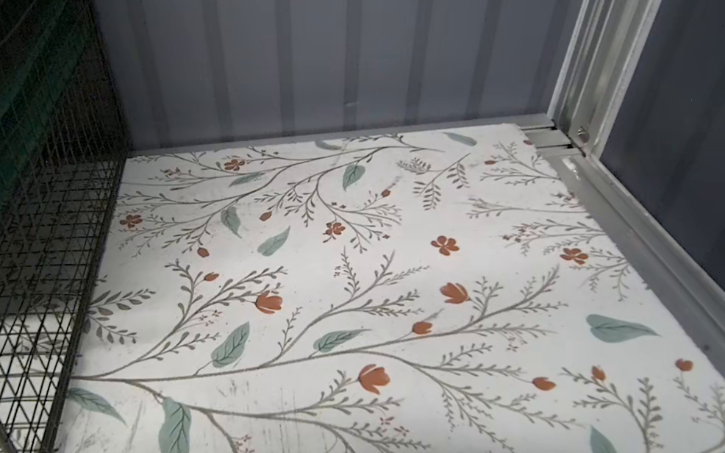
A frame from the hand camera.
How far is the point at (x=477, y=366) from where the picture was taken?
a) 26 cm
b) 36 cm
a

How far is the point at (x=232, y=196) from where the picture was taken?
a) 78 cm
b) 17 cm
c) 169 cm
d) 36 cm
d

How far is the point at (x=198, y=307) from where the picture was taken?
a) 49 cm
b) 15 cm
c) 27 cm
c

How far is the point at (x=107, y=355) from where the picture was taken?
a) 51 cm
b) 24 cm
b

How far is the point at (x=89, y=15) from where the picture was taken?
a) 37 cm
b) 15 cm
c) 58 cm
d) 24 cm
a

